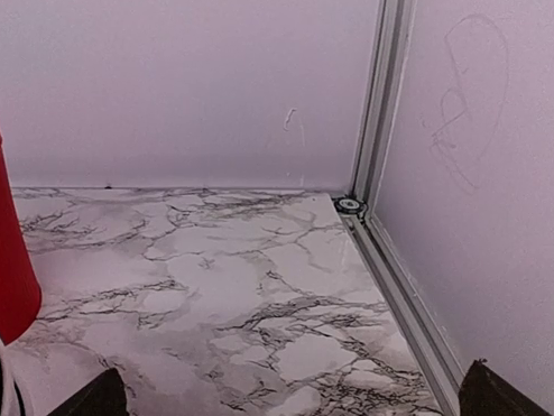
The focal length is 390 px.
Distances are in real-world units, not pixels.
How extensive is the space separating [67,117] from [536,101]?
1.633ft

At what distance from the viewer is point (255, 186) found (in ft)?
1.69

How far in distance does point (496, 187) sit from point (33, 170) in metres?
0.54

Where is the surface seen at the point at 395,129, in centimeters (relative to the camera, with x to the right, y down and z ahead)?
(14.9, -9.9, 46.5)

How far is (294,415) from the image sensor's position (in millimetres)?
217

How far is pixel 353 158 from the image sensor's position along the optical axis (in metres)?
0.52

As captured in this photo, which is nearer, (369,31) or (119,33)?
(119,33)

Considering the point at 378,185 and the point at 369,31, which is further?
the point at 378,185

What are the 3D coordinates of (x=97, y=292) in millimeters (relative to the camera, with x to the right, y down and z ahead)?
(-150, 70, 295)

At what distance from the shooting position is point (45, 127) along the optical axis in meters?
0.43

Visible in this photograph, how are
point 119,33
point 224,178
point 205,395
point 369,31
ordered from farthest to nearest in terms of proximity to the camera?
1. point 224,178
2. point 369,31
3. point 119,33
4. point 205,395

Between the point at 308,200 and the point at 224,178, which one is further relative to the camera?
the point at 224,178

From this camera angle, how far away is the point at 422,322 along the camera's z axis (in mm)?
308

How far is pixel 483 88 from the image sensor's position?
287 mm

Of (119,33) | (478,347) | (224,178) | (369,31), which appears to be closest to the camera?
(478,347)

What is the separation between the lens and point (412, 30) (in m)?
0.41

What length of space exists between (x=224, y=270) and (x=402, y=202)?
23.1 cm

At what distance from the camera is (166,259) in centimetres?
34.5

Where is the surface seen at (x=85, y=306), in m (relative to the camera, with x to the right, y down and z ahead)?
(-0.154, 0.079, 0.279)

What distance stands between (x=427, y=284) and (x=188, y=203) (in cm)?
27.9

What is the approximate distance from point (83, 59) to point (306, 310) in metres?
0.38

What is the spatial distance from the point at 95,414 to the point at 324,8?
457 millimetres

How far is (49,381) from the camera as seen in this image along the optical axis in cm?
21.1
